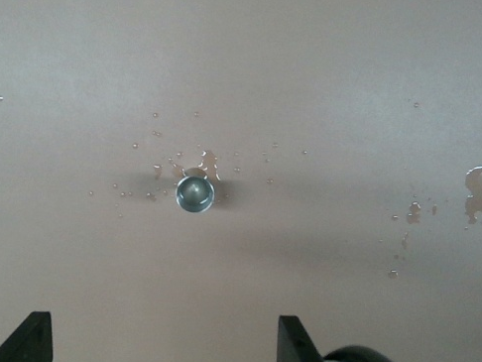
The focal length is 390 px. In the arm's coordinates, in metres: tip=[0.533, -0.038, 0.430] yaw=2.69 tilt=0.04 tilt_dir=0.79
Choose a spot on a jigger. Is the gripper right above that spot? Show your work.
Jigger: at (193, 193)
Where the gripper would land: (184, 206)
Offset right in the image ≈ 0.011 m
Offset up in the image ≈ 0.016 m
Image right, in the arm's axes = (cos(yaw), sin(yaw)) = (cos(2.69), sin(2.69)) = (-0.900, 0.436)
Image up, in the arm's axes = (-sin(yaw), cos(yaw)) = (-0.436, -0.900)
Move = offset right * image right + offset up * image up = 0.011 * (-0.900, 0.436) + 0.016 * (-0.436, -0.900) = (-0.017, -0.010) m
New position = tip + move = (0.533, -0.038) + (-0.017, -0.010) = (0.516, -0.048) m
Length of the move = sqrt((-0.017)^2 + (-0.010)^2) = 0.01972 m
Lined up (within 0.02 m)? 0.01972 < 0.02, so yes
